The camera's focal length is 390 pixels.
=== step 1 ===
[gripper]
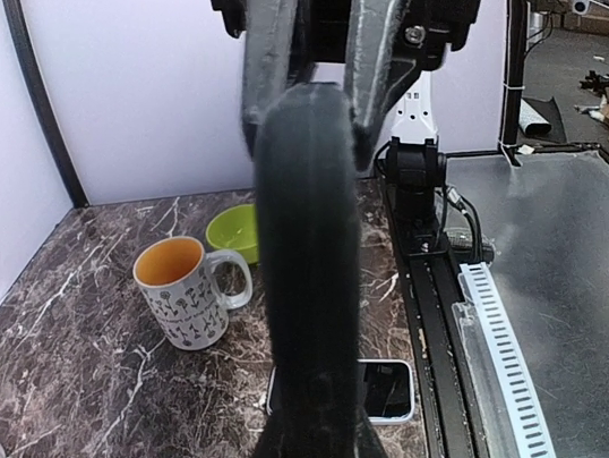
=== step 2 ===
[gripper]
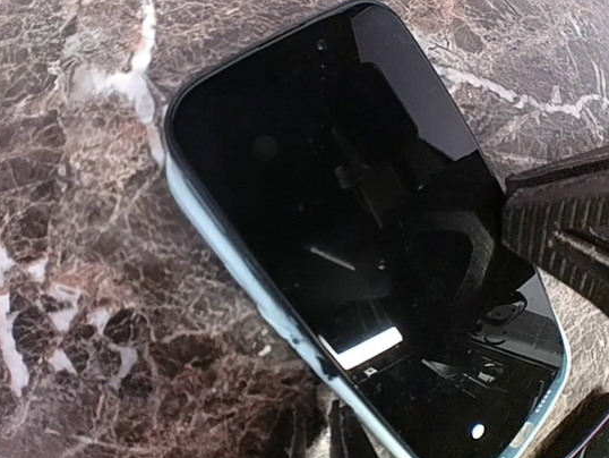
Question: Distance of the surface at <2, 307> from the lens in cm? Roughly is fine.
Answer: 8

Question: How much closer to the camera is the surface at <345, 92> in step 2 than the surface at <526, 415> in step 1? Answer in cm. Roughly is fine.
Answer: 24

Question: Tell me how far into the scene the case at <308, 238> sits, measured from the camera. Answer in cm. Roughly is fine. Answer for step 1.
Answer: 4

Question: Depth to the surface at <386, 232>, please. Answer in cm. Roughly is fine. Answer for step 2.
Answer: 9

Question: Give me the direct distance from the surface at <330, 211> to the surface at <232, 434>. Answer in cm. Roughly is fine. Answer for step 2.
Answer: 6

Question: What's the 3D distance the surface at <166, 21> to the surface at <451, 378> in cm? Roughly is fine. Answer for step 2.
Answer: 13

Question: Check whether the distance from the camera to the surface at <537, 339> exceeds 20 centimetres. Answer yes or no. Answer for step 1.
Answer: yes

